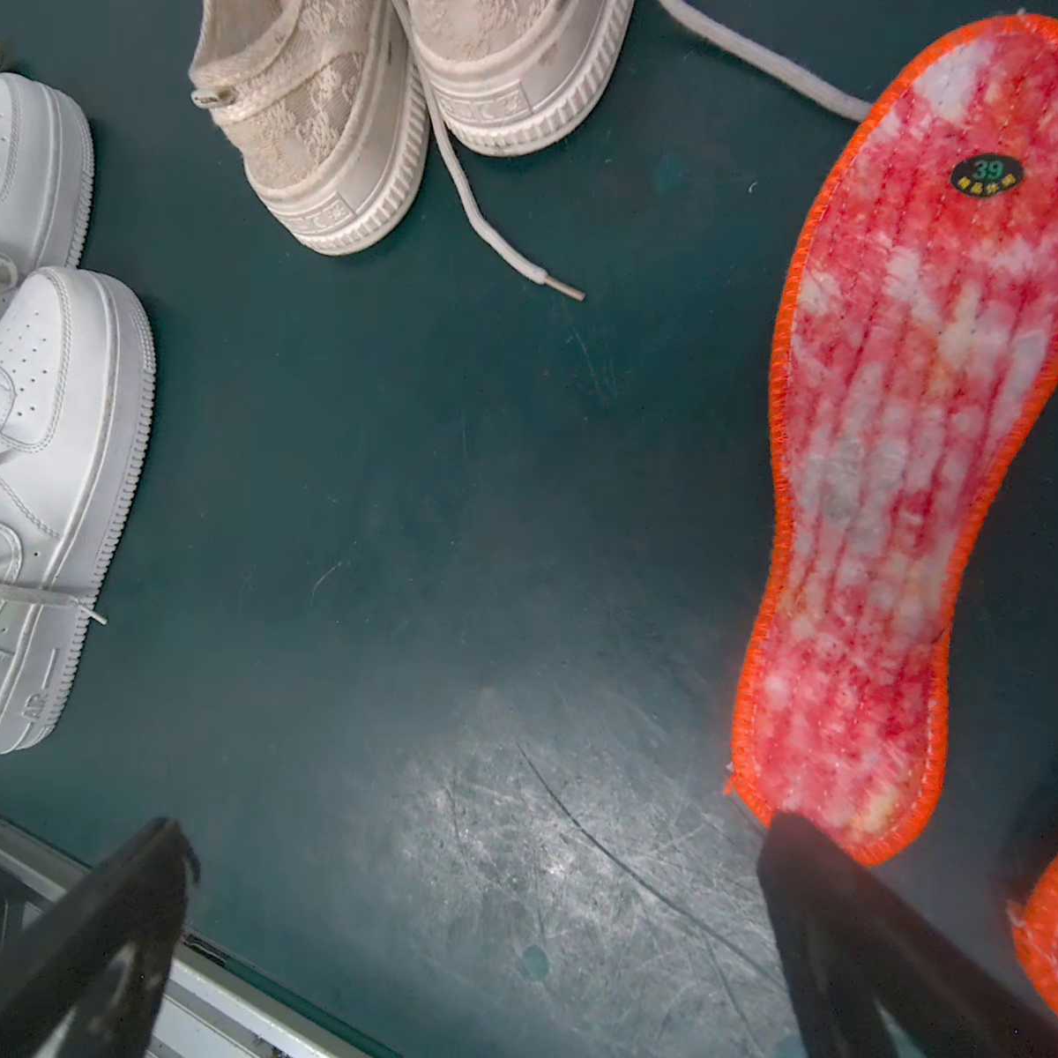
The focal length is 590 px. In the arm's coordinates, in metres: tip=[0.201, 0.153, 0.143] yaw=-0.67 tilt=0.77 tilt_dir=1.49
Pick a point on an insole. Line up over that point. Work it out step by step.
Insole: at (950, 255)
Spot straight below the gripper: (633, 729)
Error right in the picture ≈ 0.101 m
Error up in the picture ≈ 0.138 m
Picture right, in the arm's axes = (cos(yaw), sin(yaw)) = (cos(-0.67), sin(-0.67)) = (0.784, -0.621)
Picture up, in the arm's axes = (-sin(yaw), cos(yaw)) = (0.621, 0.784)
Move = error right × picture right + error up × picture up = 0.101 × (0.784, -0.621) + 0.138 × (0.621, 0.784) = (0.165, 0.045) m
Goal = tip + move = (0.201, 0.153) + (0.165, 0.045) = (0.366, 0.198) m
Distance to move = √(0.165² + 0.045²) = 0.171 m
Lined up to begin with (within 0.02 m)? 0.171 ≥ 0.02, so no
